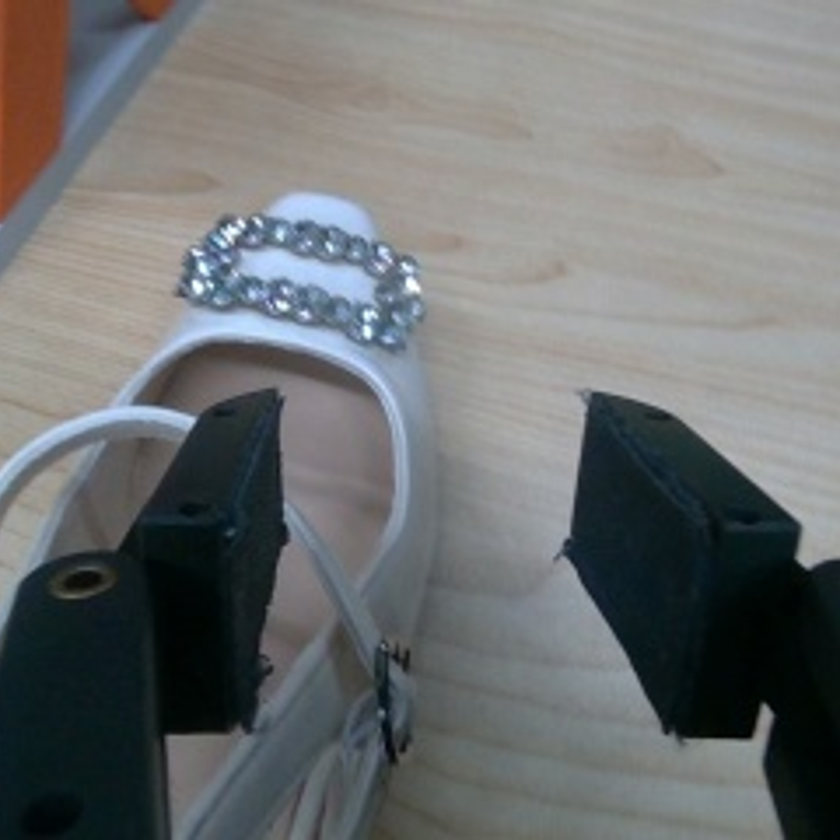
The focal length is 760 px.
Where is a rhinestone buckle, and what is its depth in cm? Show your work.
Location: (376, 323)
Edge pixels: (193, 248), (421, 303)
Size in the image = √((421 − 193)² + (303 − 248)²) = 235 px
Physical size ≈ 5.5 cm
Distance from the camera = focal length × physical size ÷ size in the image = 760 × 5.5 ÷ 235 = 17.8 cm
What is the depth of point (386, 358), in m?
0.172
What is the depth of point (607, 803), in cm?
16.4
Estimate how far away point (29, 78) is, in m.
0.214
